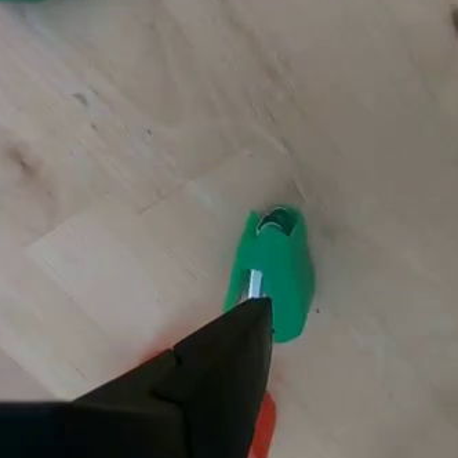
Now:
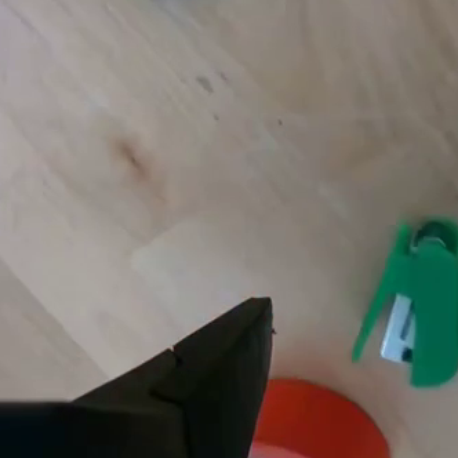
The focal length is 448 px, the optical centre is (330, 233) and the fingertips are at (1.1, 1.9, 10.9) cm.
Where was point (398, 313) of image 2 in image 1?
[254, 285]
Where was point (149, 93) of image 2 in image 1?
[32, 106]
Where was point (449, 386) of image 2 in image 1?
[295, 342]
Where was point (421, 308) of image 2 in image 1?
[267, 277]
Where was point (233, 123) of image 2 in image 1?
[109, 132]
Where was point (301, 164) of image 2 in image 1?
[170, 165]
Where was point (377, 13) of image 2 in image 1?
[217, 45]
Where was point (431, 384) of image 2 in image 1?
[283, 341]
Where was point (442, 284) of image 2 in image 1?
[280, 260]
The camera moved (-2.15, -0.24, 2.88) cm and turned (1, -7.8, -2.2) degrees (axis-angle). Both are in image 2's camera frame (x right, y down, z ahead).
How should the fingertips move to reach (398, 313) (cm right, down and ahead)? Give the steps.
Match in image 1: (254, 285)
Lens distortion: small
Corrected for the turn = (254, 285) rotated by (-1, 7.8, 2.2) degrees = (314, 290)
Parallax in x = 314 - 398 = -84 px
Pixels from centre = 314 - 330 = -16 px
Depth = (focal length × move right - pixels from centre × move ahead) / parallax = (448 × (-2.15) - (-16) × 2.88) / (-84) = (-963.2 - (-46.08)) / (-84) = -917.12 / (-84) = 10.9 cm
Right of the camera = (x - centre x) × depth / focal length = (398 - 330) × 10.9 / 448 = 1.7 cm
Down from the camera = (y - centre y) × depth / focal length = (313 - 233) × 10.9 / 448 = 1.9 cm
Offset = (right, down, depth) - fingertips = (1.7, 1.9, 10.9) - (1.1, 1.9, 10.9) = (0.6, 0.0, 0.0) cm
Would closing now pinch that exact spot? yes
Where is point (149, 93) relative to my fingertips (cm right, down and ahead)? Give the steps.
Match in image 1: (32, 106)
Lens distortion: small
Corrected for the turn = (32, 106) rotated by (-1, 7.8, 2.2) degrees = (119, 114)
Parallax in x = 119 - 149 = -30 px
Pixels from centre = 119 - 330 = -211 px
Depth = (focal length × move right - pixels from centre × move ahead) / parallax = (448 × (-2.15) - (-211) × 2.88) / (-30) = (-963.2 - (-607.68)) / (-30) = -355.52 / (-30) = 11.9 cm
Right of the camera = (x - centre x) × depth / focal length = (149 - 330) × 11.9 / 448 = -4.8 cm
Down from the camera = (y - centre y) × depth / focal length = (93 - 233) × 11.9 / 448 = -3.7 cm
Offset = (right, down, depth) - fingertips = (-4.8, -3.7, 11.9) - (1.1, 1.9, 10.9) = (-5.9, -5.6, 1.0) cm
Would closing now pinch that exact spot? no
